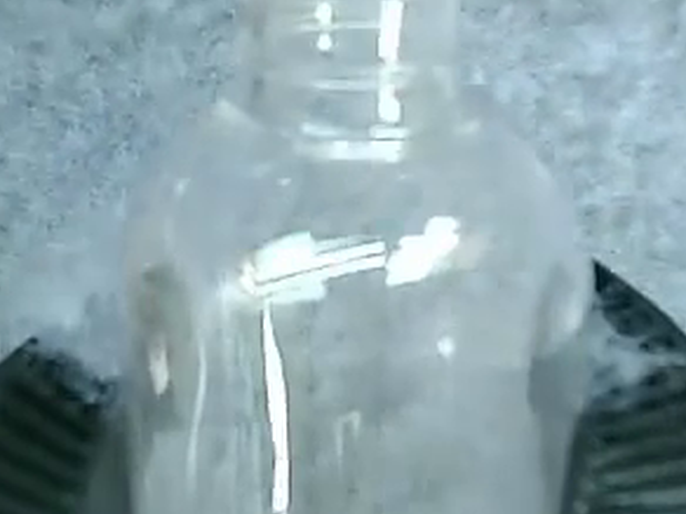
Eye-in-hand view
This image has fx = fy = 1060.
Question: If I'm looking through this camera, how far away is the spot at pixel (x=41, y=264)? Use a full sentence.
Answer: From the lens, the spot at pixel (x=41, y=264) is about 16.4 cm away.

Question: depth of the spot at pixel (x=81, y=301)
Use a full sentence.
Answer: Measured from the camera, the spot at pixel (x=81, y=301) is 16.6 cm away.

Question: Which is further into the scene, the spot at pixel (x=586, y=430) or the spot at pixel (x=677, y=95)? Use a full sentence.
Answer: Of the spot at pixel (x=586, y=430) and the spot at pixel (x=677, y=95), the one farther from the camera is the spot at pixel (x=677, y=95).

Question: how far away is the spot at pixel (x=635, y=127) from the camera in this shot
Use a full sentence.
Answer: The spot at pixel (x=635, y=127) is at a depth of 15.9 cm.

